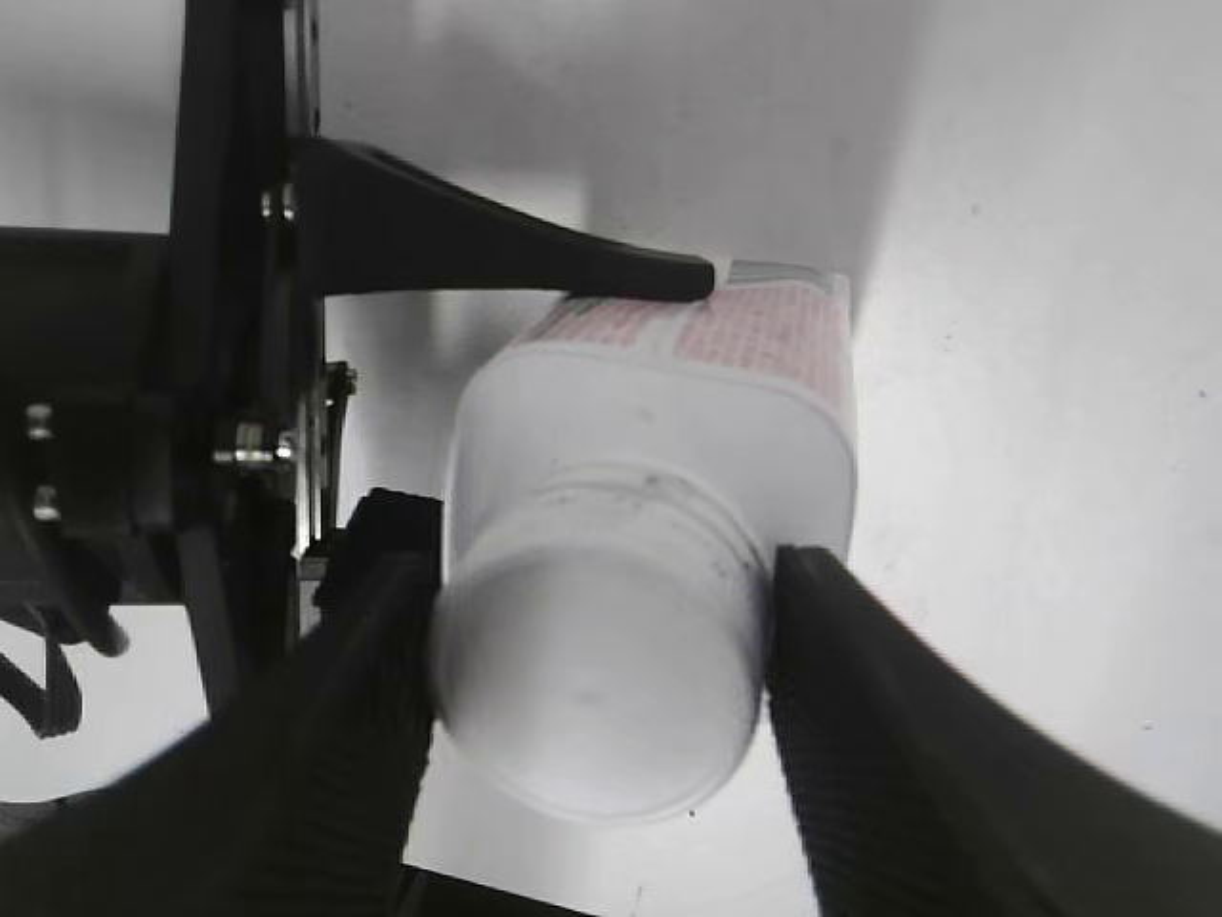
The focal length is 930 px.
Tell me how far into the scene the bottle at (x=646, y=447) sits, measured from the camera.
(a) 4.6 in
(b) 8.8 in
(a) 4.6 in
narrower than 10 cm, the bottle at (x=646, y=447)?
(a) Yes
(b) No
(a) Yes
